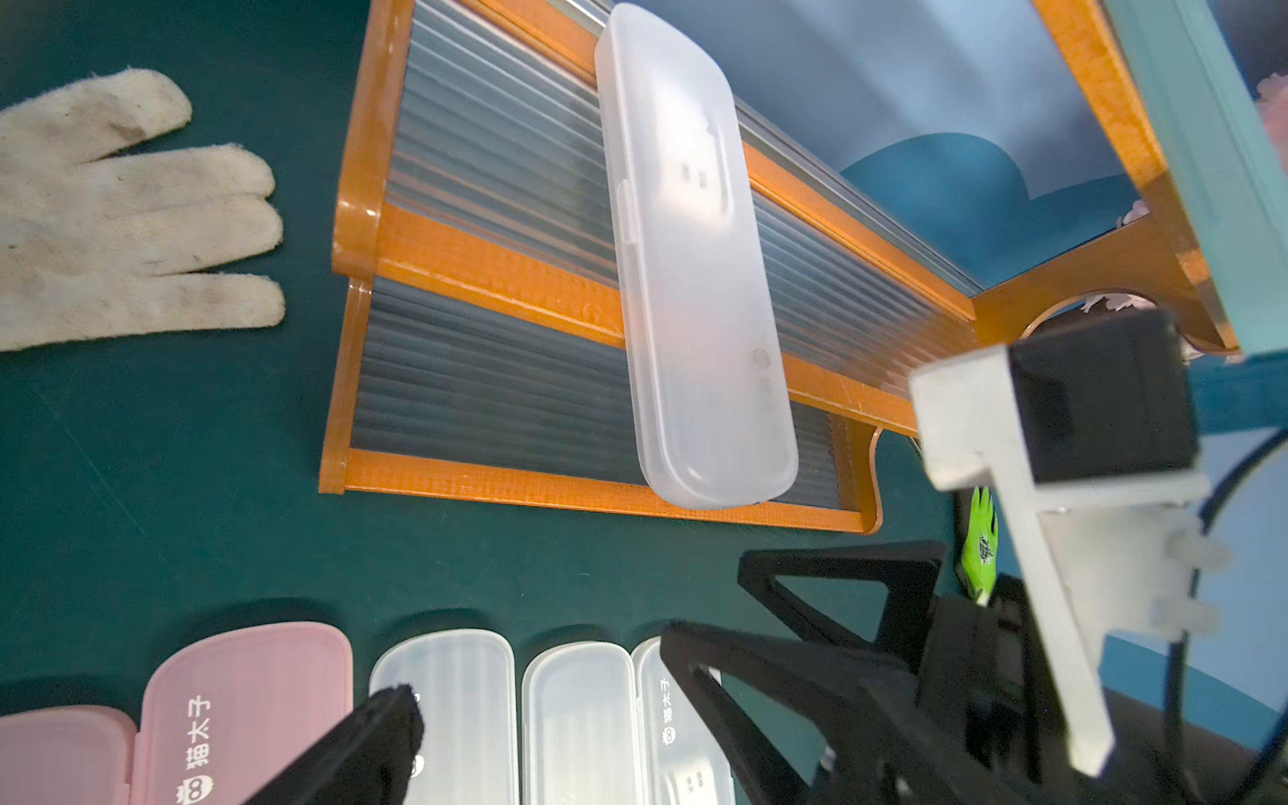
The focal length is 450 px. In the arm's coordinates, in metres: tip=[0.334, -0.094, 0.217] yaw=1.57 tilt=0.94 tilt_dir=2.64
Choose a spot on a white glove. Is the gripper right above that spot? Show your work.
White glove: pixel (133, 208)
Where the gripper would land: (446, 637)
Gap right in the image ≈ -0.166 m
Gap up in the image ≈ 0.188 m
Image right, in the arm's axes = (cos(yaw), sin(yaw)) = (cos(1.57), sin(1.57)) = (0.001, 1.000)
Image up, in the arm's axes = (-sin(yaw), cos(yaw)) = (-1.000, 0.001)
Move = gap right * image right + gap up * image up = -0.166 * (0.001, 1.000) + 0.188 * (-1.000, 0.001) = (-0.188, -0.166) m
New position = tip + move = (0.334, -0.094) + (-0.188, -0.166) = (0.146, -0.260) m
Length of the move = sqrt((-0.188)^2 + (-0.166)^2) = 0.251 m
Lined up (within 0.02 m)? 0.251 >= 0.02, so no
